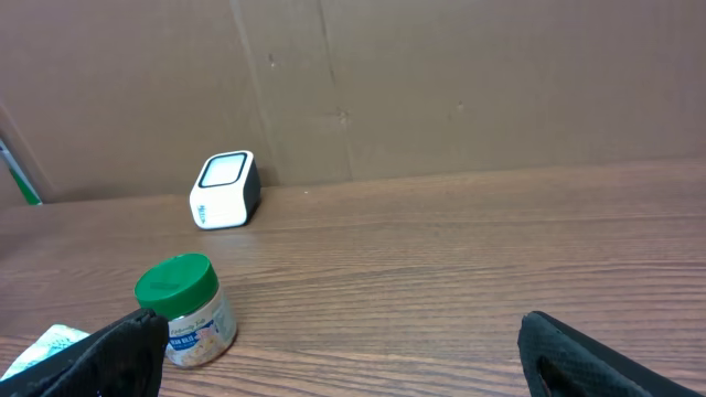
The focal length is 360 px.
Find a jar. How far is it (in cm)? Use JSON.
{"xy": [178, 288], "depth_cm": 29.9}
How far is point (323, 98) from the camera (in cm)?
60.4
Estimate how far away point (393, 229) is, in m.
0.483
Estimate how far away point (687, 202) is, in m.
0.423
